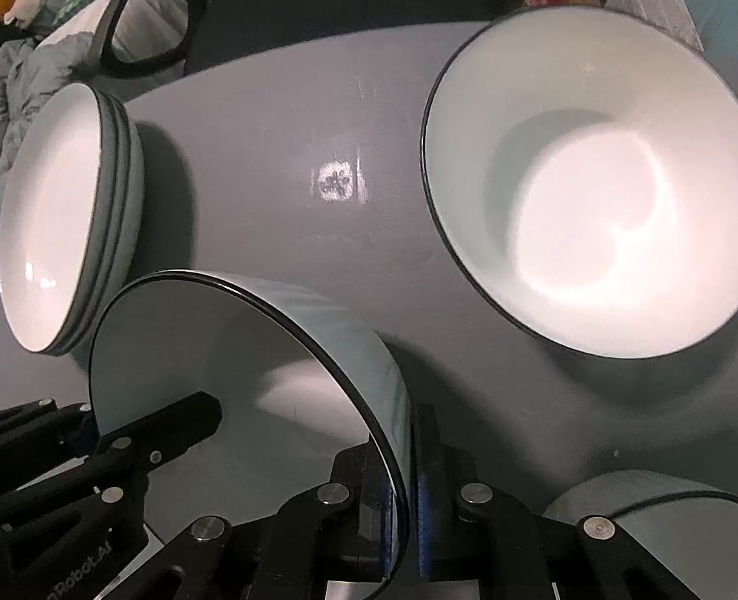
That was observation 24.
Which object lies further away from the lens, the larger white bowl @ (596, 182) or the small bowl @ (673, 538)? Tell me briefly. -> The larger white bowl lies farther out.
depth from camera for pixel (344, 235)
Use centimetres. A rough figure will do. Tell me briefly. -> Somewhere near 17 cm.
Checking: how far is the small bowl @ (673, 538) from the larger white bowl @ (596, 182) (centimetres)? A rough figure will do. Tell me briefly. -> About 13 cm, straight-line.
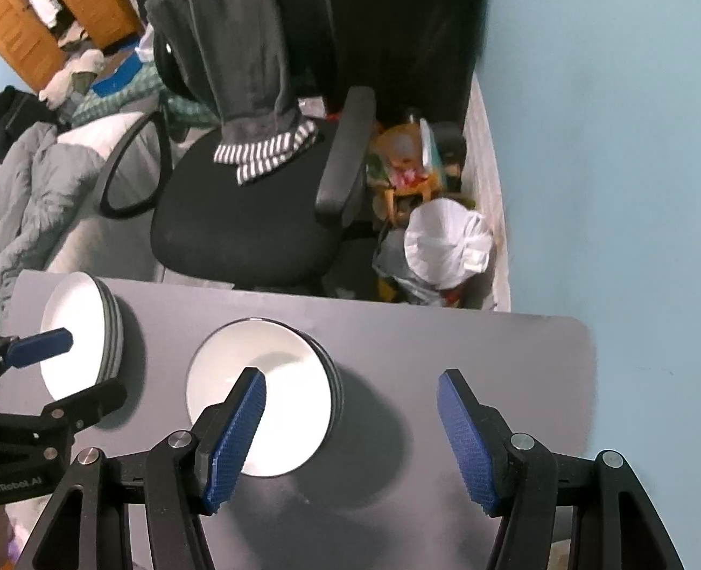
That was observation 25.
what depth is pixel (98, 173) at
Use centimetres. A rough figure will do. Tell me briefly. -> Roughly 78 cm from the viewpoint.
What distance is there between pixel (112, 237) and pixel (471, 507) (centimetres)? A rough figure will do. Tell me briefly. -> 117 cm
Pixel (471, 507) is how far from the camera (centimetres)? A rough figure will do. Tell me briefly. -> Looks like 24 cm.
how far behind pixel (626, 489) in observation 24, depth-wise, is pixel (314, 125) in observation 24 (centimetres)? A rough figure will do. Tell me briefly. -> Roughly 8 cm.
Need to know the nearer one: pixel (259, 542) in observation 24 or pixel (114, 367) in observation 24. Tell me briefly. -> The nearer one is pixel (259, 542) in observation 24.
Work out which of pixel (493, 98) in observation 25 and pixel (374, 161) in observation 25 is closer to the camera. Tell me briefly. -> Pixel (493, 98) in observation 25 is closer to the camera.
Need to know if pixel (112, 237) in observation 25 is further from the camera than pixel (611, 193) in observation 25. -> yes
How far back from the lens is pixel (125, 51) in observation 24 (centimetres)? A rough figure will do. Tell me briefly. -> Somewhere near 70 cm.
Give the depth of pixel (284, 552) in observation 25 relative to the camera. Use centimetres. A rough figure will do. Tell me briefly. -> Roughly 24 cm from the viewpoint.
